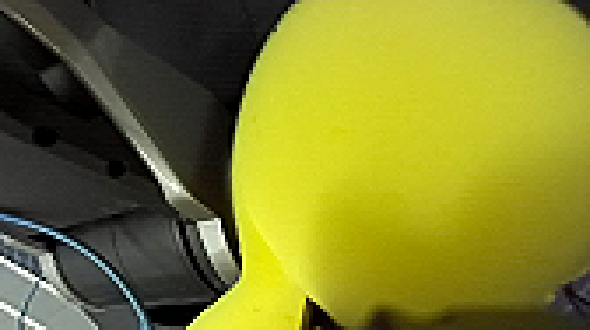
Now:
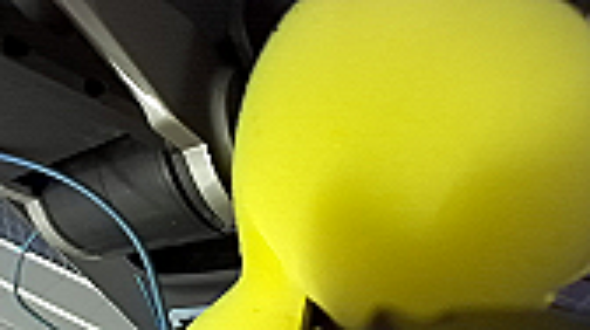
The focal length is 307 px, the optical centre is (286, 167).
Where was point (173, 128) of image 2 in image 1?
[188, 204]
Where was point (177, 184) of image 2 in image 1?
[188, 251]
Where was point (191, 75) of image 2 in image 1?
[207, 148]
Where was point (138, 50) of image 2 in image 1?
[159, 130]
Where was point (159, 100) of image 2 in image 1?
[175, 177]
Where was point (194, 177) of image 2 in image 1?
[205, 245]
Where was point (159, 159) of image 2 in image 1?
[173, 229]
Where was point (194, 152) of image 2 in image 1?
[208, 226]
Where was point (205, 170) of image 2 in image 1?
[216, 242]
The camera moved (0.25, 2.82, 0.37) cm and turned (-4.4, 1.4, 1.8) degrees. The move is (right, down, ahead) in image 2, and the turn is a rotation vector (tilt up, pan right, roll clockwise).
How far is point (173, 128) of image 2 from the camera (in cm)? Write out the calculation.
Same point in image 1: (188, 204)
Lens distortion: small
Corrected for the turn = (188, 204) rotated by (4.4, -1.4, -1.8) degrees = (181, 184)
Shift in y = 184 - 128 = 56 px
Pixels from centre = 184 - 167 = 17 px
Depth = (focal length × move down - pixels from centre × move ahead) / shift = (307 × 2.82 - 17 × 0.37) / 56 = (865.74 - 6.29) / 56 = 859.45 / 56 = 15.3 cm
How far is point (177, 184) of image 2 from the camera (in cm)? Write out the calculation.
Same point in image 1: (188, 251)
Lens distortion: small
Corrected for the turn = (188, 251) rotated by (4.4, -1.4, -1.8) degrees = (184, 230)
Shift in y = 230 - 184 = 46 px
Pixels from centre = 230 - 167 = 63 px
Depth = (focal length × move down - pixels from centre × move ahead) / shift = (307 × 2.82 - 63 × 0.37) / 46 = (865.74 - 23.31) / 46 = 842.43 / 46 = 18.3 cm
